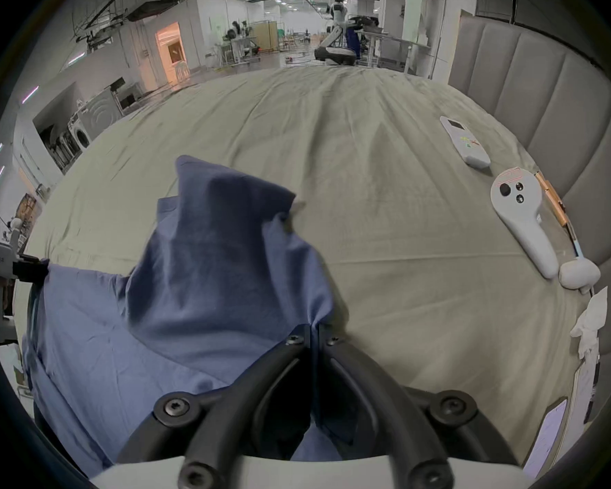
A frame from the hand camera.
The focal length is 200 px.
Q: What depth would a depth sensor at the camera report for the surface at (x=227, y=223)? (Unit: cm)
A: Around 13.0 cm.
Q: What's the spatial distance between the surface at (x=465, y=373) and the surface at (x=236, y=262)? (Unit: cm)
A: Around 17.7 cm.
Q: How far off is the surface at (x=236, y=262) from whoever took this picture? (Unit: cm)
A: Around 12.5 cm.
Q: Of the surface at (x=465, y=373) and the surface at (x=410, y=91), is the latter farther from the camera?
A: Yes.
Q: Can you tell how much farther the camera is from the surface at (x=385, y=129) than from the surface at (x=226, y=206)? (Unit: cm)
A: Around 8.7 cm.
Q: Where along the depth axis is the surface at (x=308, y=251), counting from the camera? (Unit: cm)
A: Around 13.0 cm.
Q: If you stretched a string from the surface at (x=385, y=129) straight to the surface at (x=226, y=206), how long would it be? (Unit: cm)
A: Around 22.5 cm.
